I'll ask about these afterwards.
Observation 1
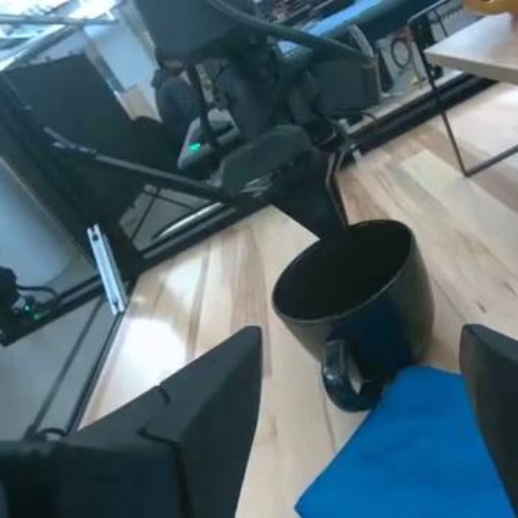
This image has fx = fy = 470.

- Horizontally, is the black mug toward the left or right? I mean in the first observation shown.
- right
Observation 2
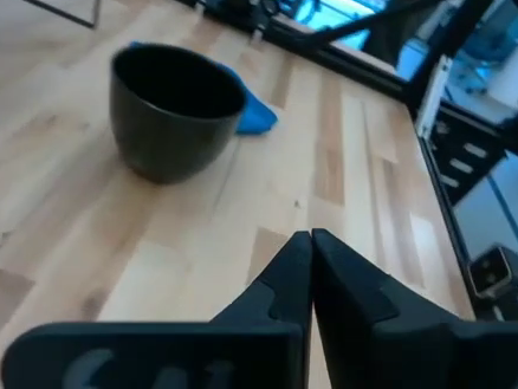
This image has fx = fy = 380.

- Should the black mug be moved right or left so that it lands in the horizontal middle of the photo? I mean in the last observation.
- right
